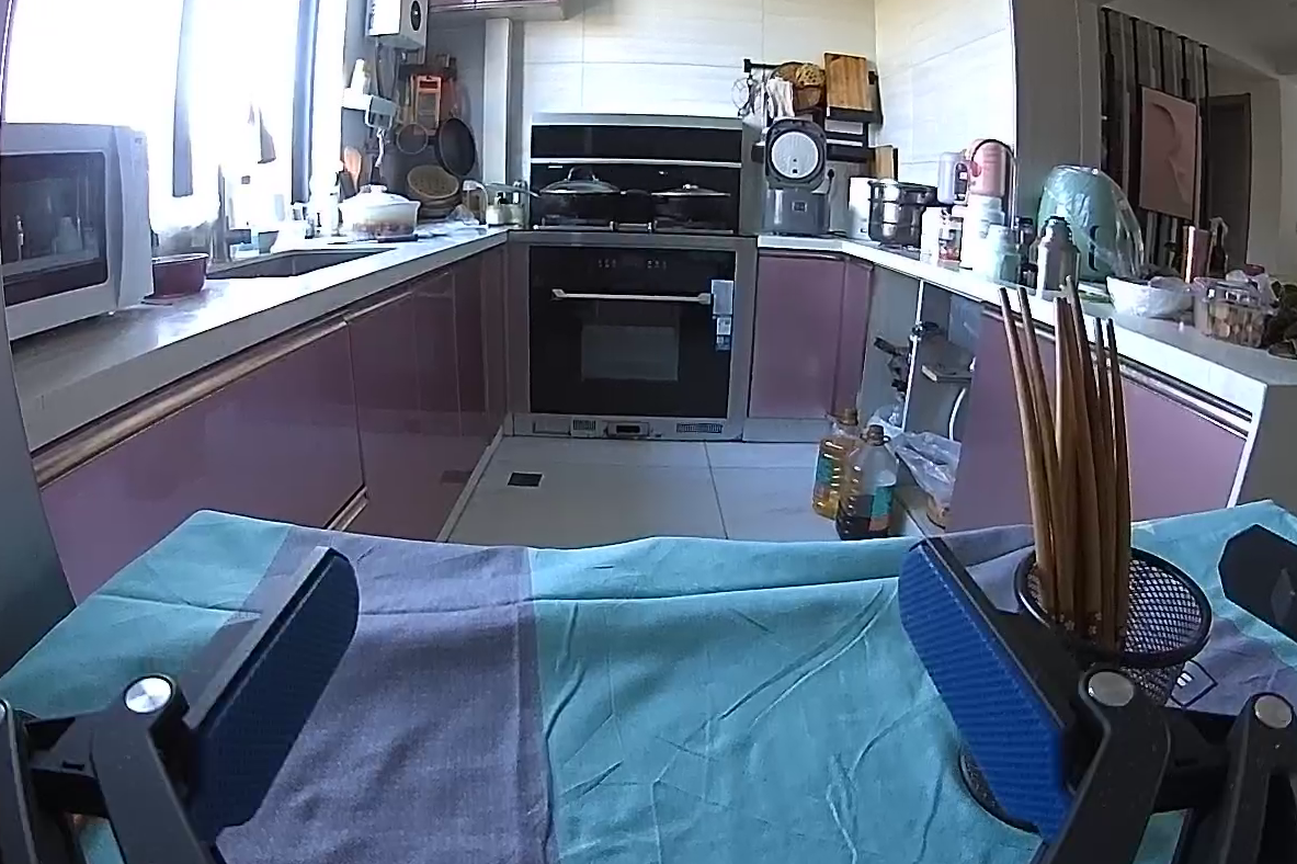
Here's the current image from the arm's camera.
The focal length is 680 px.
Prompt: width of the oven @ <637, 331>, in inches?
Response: I'd put it at 32.3 inches.

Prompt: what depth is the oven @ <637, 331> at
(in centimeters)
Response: That's 247.2 centimeters.

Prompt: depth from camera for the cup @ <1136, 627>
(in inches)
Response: 8.2 inches from the camera.

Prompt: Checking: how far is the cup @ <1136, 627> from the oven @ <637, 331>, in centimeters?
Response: I get 228.0 centimeters.

